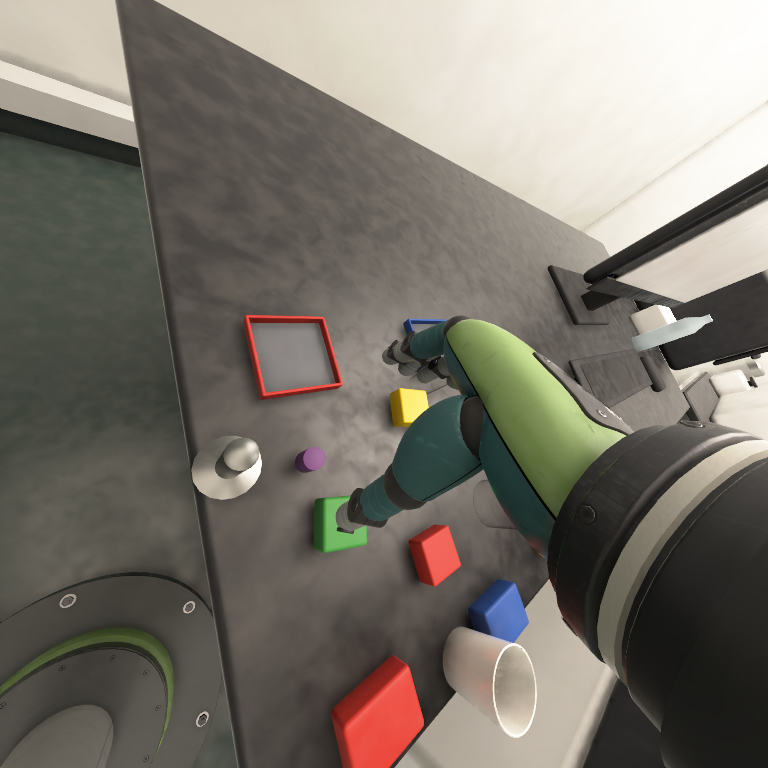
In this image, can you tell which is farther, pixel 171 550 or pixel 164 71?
pixel 171 550

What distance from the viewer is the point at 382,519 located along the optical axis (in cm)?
13.7

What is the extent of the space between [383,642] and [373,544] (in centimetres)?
9.3

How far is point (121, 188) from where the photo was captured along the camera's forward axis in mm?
1038

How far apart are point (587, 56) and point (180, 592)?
101.34 inches

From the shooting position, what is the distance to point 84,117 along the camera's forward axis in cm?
91.3

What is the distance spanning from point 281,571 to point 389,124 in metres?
1.75

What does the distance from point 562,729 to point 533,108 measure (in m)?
2.25

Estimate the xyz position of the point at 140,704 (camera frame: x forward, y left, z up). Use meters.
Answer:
(0.585, 0.503, -0.662)

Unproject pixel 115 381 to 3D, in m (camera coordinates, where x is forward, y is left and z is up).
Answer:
(0.845, 0.802, 0.007)

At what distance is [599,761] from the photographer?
382 millimetres

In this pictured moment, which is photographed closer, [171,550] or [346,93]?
[171,550]

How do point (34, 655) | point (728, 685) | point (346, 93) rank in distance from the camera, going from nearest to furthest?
point (728, 685), point (34, 655), point (346, 93)

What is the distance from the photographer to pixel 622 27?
1.23 meters

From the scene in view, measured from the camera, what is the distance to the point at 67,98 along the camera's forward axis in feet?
2.85

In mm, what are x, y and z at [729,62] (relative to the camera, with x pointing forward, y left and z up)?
(1537, -1877, 1746)

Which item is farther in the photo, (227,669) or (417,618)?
(417,618)

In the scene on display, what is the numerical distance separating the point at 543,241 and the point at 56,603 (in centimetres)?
172.9

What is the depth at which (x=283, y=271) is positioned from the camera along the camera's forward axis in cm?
38.8

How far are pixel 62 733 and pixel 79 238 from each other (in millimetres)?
1231

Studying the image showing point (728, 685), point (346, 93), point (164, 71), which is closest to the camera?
point (728, 685)

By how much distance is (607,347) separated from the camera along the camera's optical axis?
105.4 cm

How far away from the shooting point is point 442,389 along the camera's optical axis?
483 mm
